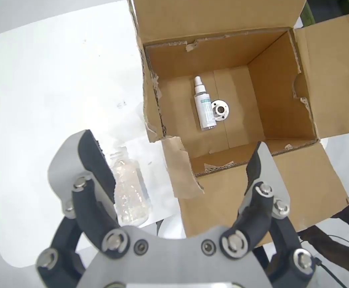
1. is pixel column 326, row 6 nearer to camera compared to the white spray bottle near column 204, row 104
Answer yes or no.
No.
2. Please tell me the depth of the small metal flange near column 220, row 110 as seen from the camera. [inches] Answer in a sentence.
The distance from the camera to the small metal flange near column 220, row 110 is 16.3 inches.
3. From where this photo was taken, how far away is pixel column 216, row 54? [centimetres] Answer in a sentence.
The distance from the camera to pixel column 216, row 54 is 32.9 centimetres.
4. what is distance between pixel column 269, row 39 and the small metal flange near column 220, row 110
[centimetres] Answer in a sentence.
Measured point to point, pixel column 269, row 39 and the small metal flange near column 220, row 110 are 18.4 centimetres apart.
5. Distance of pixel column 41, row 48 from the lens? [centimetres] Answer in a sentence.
Looking through the camera, pixel column 41, row 48 is about 37.4 centimetres away.
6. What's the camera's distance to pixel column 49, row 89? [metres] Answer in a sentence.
Pixel column 49, row 89 is at a depth of 0.379 metres.
